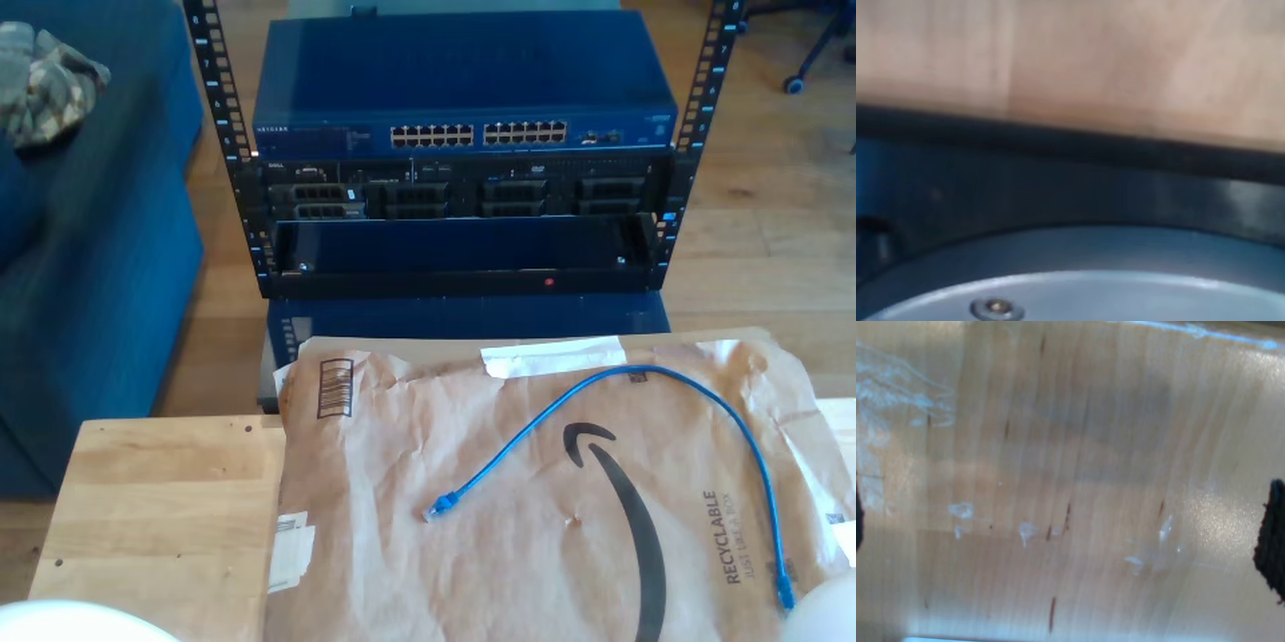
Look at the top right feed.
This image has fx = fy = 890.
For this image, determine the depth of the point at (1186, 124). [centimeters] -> Approximately 13.5 centimeters.
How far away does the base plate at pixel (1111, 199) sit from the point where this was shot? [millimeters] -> Around 140 millimeters.
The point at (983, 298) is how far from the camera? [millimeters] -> The camera is 142 millimeters from the point at (983, 298).
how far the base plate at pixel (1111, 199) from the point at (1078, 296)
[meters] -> Somewhere around 0.016 meters.
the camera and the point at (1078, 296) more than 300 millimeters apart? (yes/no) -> no
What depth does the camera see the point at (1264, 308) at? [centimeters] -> I'd say 13.8 centimeters.
